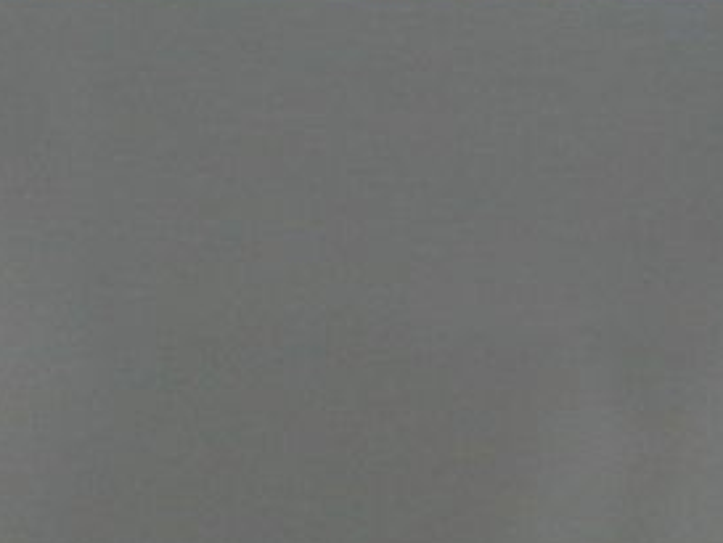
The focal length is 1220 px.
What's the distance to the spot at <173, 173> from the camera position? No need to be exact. 28cm
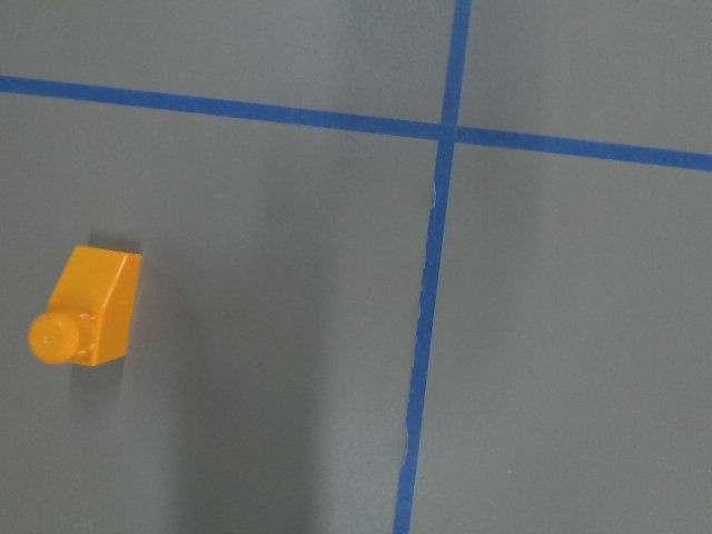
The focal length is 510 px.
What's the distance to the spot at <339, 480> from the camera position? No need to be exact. 31cm
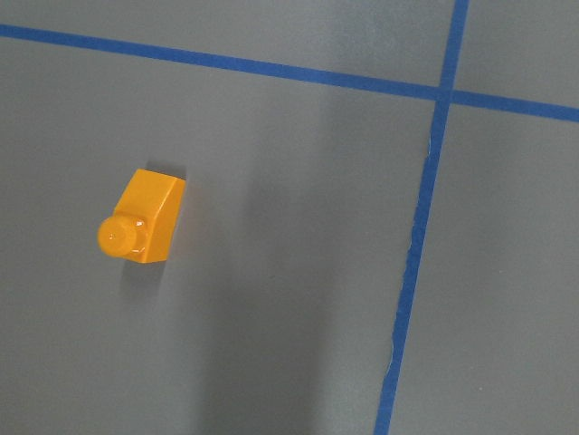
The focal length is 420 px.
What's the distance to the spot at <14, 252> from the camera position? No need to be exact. 33cm
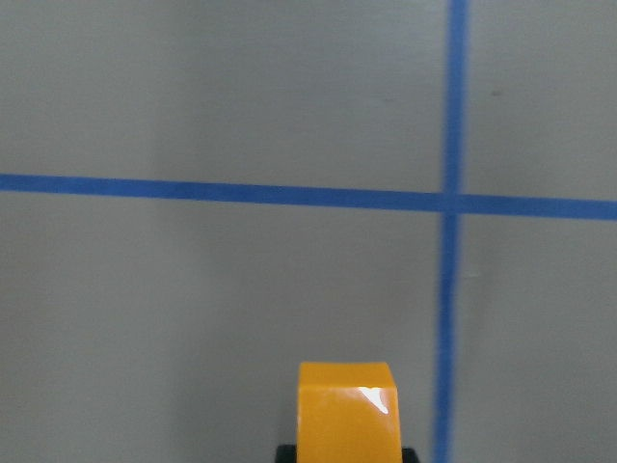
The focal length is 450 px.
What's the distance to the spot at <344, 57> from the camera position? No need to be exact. 23cm
